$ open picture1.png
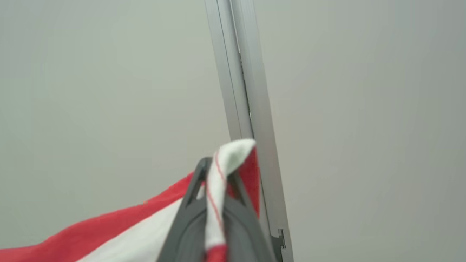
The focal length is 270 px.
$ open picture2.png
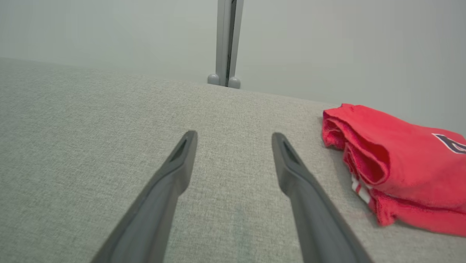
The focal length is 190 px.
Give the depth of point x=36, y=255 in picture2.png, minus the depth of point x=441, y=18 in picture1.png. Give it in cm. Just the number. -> -21.4
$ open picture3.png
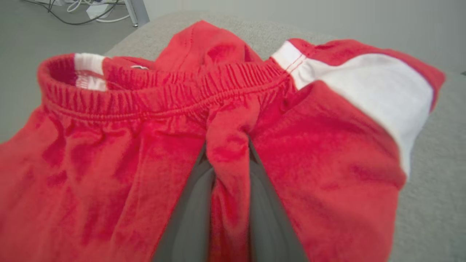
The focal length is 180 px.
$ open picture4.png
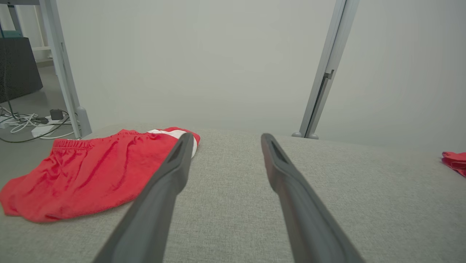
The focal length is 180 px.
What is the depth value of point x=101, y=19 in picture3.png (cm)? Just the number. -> 88.8
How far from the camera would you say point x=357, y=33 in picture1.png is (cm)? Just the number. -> 36.1
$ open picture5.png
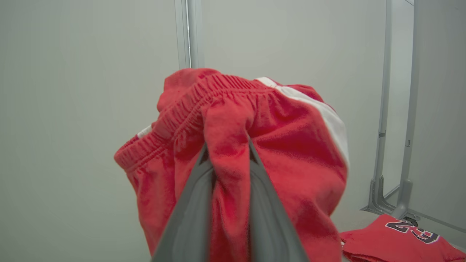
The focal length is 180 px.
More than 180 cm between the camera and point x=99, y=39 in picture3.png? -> No.
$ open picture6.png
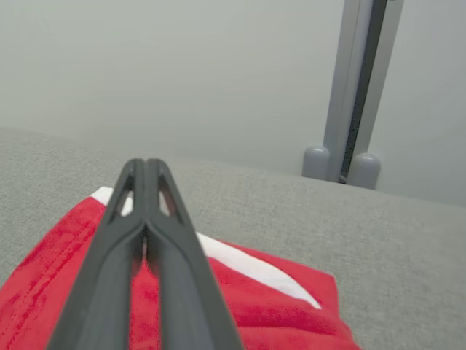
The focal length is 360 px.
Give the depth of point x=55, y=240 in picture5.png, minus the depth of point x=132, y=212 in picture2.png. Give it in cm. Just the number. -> 31.7
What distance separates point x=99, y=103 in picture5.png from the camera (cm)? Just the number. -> 40.5
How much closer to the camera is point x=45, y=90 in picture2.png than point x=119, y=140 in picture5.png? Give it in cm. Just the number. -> 15.6
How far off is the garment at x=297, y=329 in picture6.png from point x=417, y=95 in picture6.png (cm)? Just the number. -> 46.6
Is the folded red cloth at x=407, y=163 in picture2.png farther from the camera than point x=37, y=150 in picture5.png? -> No.
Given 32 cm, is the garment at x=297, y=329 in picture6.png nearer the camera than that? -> Yes.
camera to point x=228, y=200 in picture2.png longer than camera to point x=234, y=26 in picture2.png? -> No.
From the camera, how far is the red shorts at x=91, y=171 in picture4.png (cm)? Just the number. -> 23.7
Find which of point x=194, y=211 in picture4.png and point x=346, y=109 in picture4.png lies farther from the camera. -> point x=346, y=109 in picture4.png
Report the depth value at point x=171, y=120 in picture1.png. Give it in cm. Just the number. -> 44.1
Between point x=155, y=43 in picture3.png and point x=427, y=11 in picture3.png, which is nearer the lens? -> point x=155, y=43 in picture3.png
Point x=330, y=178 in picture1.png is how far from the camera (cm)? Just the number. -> 39.1
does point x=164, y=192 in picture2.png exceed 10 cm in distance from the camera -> No.
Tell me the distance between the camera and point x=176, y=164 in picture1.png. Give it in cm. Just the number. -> 44.7
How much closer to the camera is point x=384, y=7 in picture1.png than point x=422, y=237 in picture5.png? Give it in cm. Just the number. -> 5.8
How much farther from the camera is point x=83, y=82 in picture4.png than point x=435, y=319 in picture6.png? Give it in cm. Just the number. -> 50.8
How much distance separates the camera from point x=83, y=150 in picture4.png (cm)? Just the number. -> 27.6
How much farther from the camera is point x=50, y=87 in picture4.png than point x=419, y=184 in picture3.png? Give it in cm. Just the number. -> 153.7
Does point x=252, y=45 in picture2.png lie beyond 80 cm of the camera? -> No.
